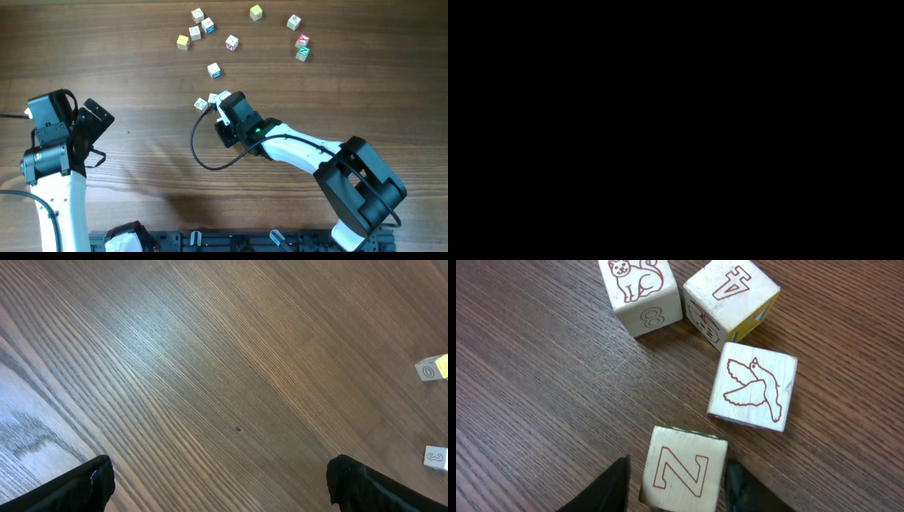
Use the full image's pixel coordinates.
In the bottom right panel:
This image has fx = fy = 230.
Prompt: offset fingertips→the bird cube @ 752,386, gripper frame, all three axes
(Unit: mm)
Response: That's 29 mm to the right, 34 mm up and 9 mm forward.

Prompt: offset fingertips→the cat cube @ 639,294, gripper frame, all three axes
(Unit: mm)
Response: That's 17 mm to the left, 66 mm up and 35 mm forward.

